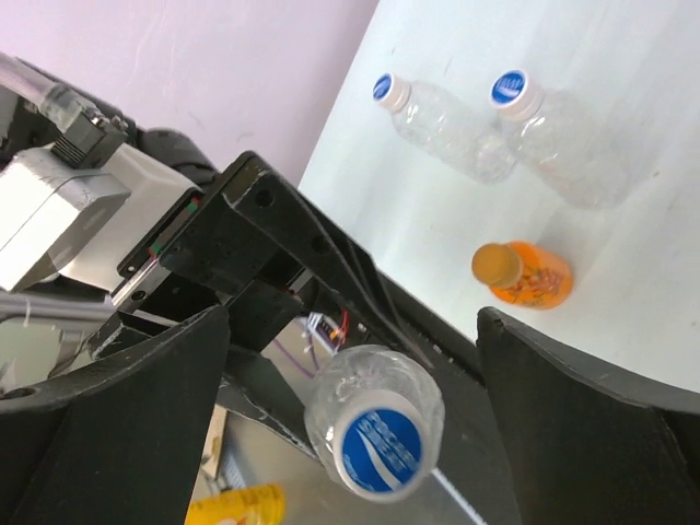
Across, is the bottle located at <429, 115> bigger than 10 cm?
[1] Yes
[2] No
[2] No
What does the little blue cap located at <380, 445> measure across?
[1] 2.9 cm
[2] 0.8 cm
[3] 1.5 cm
[4] 5.4 cm
[1] 2.9 cm
What's the distance between the little blue cap located at <380, 445> and the bottle located at <429, 115>?
[1] 75.8 cm
[2] 36.3 cm
[2] 36.3 cm
between the little blue cap located at <380, 445> and the bottle located at <429, 115> which is further from camera
[1] the bottle
[2] the little blue cap
[1] the bottle
